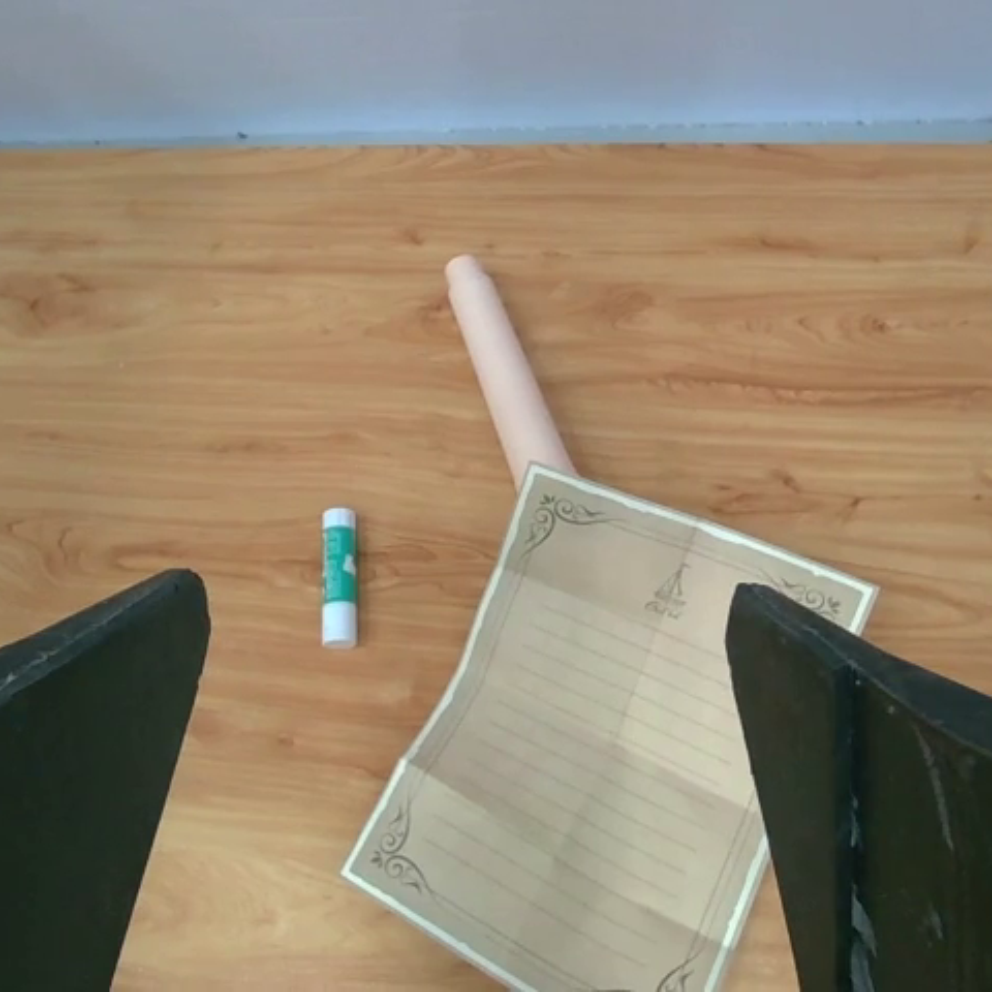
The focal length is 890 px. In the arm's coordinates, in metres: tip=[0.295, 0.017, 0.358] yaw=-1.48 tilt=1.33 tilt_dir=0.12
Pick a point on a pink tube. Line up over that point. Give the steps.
Pink tube: pixel (505, 370)
Going straight down, the gripper lands at: (570, 813)
Gap right in the picture ≈ -0.030 m
Gap up in the picture ≈ 0.251 m
Picture right, in the arm's axes = (cos(yaw), sin(yaw)) = (cos(-1.48), sin(-1.48)) = (0.091, -0.996)
Picture up, in the arm's axes = (-sin(yaw), cos(yaw)) = (0.996, 0.091)
Move = gap right × picture right + gap up × picture up = -0.030 × (0.091, -0.996) + 0.251 × (0.996, 0.091) = (0.247, 0.053) m
New position = tip + move = (0.295, 0.017) + (0.247, 0.053) = (0.542, 0.070) m
Distance to move = √(0.247² + 0.053²) = 0.253 m
Already lined up (within 0.02 m)? 0.253 ≥ 0.02, so no
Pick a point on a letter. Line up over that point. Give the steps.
Letter: pixel (604, 726)
Going straight down, the gripper lands at: (570, 813)
Gap right in the picture ≈ 0.019 m
Gap up in the picture ≈ 0.044 m
Picture right, in the arm's axes = (cos(yaw), sin(yaw)) = (cos(-1.48), sin(-1.48)) = (0.091, -0.996)
Picture up, in the arm's axes = (-sin(yaw), cos(yaw)) = (0.996, 0.091)
Move = gap right × picture right + gap up × picture up = 0.019 × (0.091, -0.996) + 0.044 × (0.996, 0.091) = (0.046, -0.015) m
New position = tip + move = (0.295, 0.017) + (0.046, -0.015) = (0.341, 0.002) m
Distance to move = √(0.046² + (-0.015)²) = 0.048 m
Already lined up (within 0.02 m)? 0.048 ≥ 0.02, so no
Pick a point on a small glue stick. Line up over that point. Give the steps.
Small glue stick: pixel (339, 577)
Going straight down, the gripper lands at: (570, 813)
Gap right in the picture ≈ -0.128 m
Gap up in the picture ≈ 0.128 m
Picture right, in the arm's axes = (cos(yaw), sin(yaw)) = (cos(-1.48), sin(-1.48)) = (0.091, -0.996)
Picture up, in the arm's axes = (-sin(yaw), cos(yaw)) = (0.996, 0.091)
Move = gap right × picture right + gap up × picture up = -0.128 × (0.091, -0.996) + 0.128 × (0.996, 0.091) = (0.116, 0.139) m
New position = tip + move = (0.295, 0.017) + (0.116, 0.139) = (0.411, 0.156) m
Distance to move = √(0.116² + 0.139²) = 0.181 m
Already lined up (within 0.02 m)? 0.181 ≥ 0.02, so no
